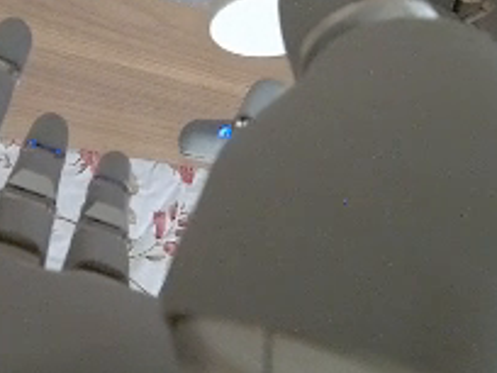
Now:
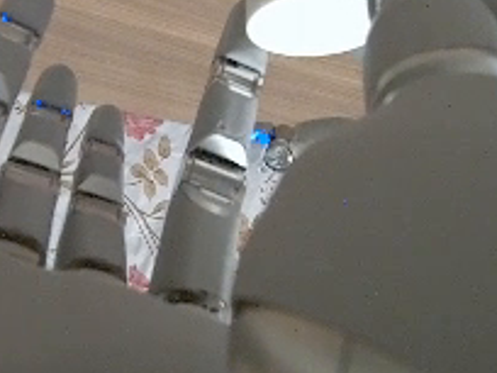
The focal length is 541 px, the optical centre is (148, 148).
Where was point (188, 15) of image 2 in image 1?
[156, 49]
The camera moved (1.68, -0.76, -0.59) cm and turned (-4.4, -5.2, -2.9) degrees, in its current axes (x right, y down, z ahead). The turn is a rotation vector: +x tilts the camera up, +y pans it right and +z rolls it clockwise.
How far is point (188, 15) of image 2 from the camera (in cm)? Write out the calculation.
In image 1: (156, 49)
Lens distortion: small, but non-square pixels can throw off triangulation
Depth by eye ≈ 43.0 cm
